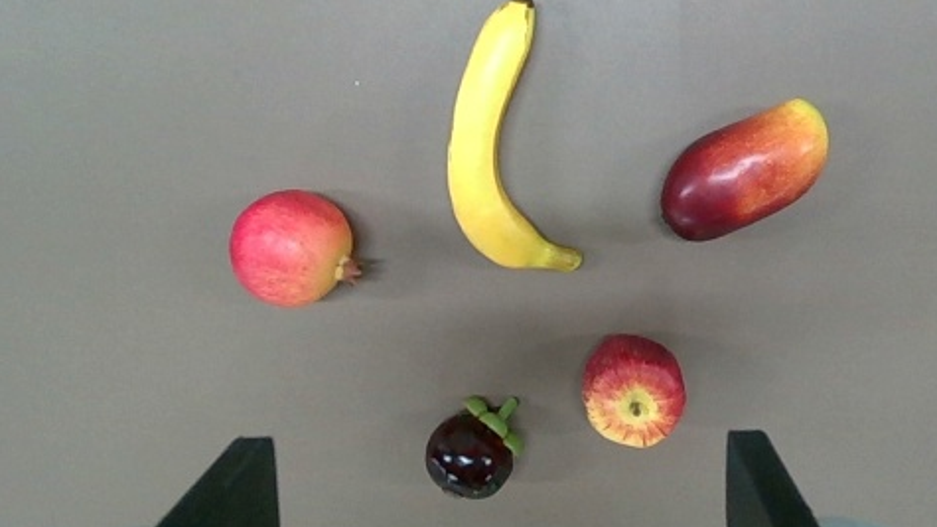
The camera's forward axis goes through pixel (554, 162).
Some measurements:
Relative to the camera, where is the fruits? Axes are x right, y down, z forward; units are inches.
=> -2.2, 7.9, 20.4
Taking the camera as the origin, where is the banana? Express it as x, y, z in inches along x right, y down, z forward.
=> -1.6, -0.5, 20.2
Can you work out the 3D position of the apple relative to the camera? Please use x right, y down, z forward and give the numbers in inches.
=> 1.9, 5.7, 19.2
